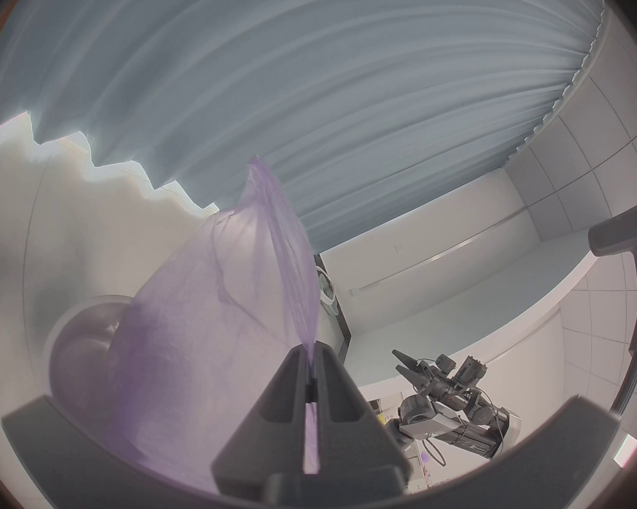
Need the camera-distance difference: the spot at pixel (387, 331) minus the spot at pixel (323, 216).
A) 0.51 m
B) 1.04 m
A
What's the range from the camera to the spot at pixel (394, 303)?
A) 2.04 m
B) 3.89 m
A
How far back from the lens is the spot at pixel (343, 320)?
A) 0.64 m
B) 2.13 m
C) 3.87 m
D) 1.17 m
B
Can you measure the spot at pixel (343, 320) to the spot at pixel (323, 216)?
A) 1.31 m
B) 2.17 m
A
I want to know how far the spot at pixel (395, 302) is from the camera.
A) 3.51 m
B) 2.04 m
B
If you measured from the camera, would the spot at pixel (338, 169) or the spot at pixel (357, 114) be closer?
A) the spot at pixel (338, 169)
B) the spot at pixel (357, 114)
B
